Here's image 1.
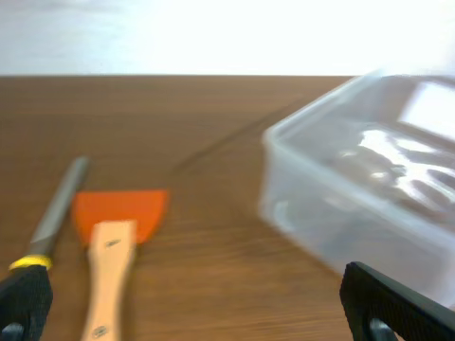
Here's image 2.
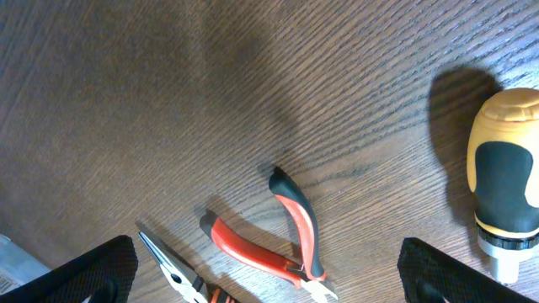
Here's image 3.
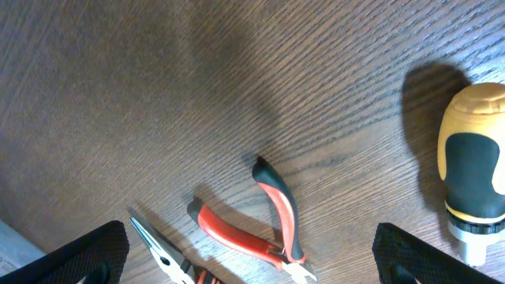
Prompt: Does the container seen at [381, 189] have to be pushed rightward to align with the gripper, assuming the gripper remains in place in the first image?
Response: No.

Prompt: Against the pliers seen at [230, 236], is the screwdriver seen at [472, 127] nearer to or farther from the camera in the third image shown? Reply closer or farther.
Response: Closer.

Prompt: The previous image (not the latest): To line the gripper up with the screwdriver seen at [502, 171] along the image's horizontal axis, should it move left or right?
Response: Right.

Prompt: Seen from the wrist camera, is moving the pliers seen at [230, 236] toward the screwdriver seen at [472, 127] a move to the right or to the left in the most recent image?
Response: Right.

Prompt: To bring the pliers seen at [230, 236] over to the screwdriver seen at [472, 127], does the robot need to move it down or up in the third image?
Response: Up.

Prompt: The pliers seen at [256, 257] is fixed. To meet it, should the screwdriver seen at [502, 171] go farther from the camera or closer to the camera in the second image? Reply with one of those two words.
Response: Farther.

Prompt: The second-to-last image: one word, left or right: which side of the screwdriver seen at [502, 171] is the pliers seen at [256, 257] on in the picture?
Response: Left.

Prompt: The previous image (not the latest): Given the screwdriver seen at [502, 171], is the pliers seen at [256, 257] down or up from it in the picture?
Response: Down.

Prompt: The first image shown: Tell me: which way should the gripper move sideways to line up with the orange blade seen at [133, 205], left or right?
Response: Left.

